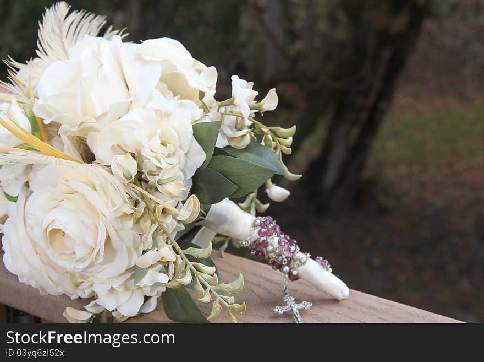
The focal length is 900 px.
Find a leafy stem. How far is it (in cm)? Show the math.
Pixel: (184, 256)
Endpoints: (141, 194), (234, 319)
Span in the image = sqrt((234 - 141)^2 + (319 - 194)^2) = 156 px
Physical span: about 9.8 cm
Depth = focal length * physical span / span in the image = 900 * 9.8 / 156 = 56.5 cm
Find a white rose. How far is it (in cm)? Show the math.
Pixel: (155, 144)
Endpoints: (90, 132), (204, 158)
Span in the image = sqrt((204 - 90)^2 + (158 - 132)^2) = 117 px
Physical span: about 7.4 cm
Depth = focal length * physical span / span in the image = 900 * 7.4 / 117 = 56.9 cm
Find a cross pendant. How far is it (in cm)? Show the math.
Pixel: (292, 307)
Endpoints: (275, 307), (309, 307)
Span in the image = 309 - 275 = 34 px
Physical span: about 2.4 cm
Depth = focal length * physical span / span in the image = 900 * 2.4 / 34 = 63.5 cm
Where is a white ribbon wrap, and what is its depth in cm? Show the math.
Pixel: (240, 231)
Endpoints: (207, 214), (348, 293)
Span in the image = sqrt((348 - 207)^2 + (293 - 214)^2) = 162 px
Physical span: about 11.6 cm
Depth = focal length * physical span / span in the image = 900 * 11.6 / 162 = 64.4 cm
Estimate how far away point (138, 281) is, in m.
0.572
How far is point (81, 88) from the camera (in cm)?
57.2
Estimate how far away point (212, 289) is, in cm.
56.8
